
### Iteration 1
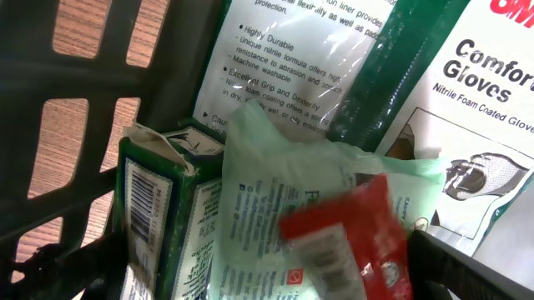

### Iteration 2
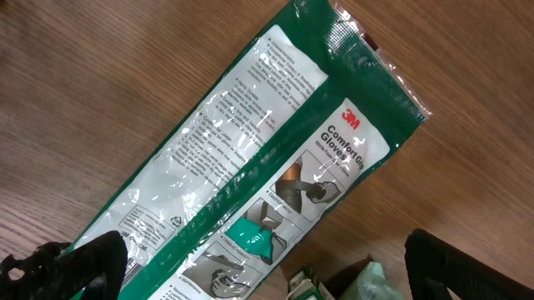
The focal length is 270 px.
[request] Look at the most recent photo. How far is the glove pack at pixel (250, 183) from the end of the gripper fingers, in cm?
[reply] 10.0
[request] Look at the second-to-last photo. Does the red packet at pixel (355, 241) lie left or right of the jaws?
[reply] right
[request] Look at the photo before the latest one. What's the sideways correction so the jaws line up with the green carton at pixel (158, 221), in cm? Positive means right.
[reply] -2.8
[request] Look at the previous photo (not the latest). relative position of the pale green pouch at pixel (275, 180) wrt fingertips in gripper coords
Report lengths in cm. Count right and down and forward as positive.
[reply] (0.3, -3.3, -0.9)
